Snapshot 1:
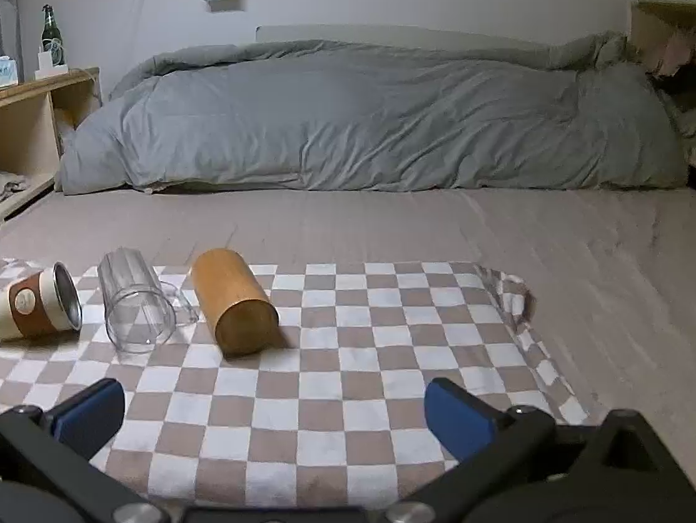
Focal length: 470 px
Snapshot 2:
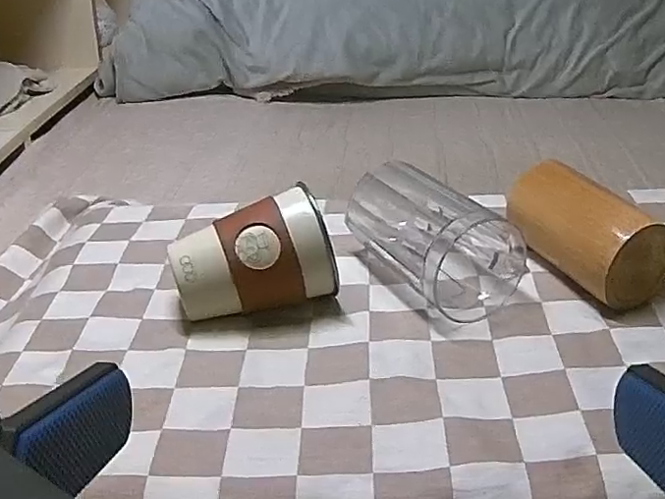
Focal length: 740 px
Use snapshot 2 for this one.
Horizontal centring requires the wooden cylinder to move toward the left.
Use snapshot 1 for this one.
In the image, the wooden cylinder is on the left.
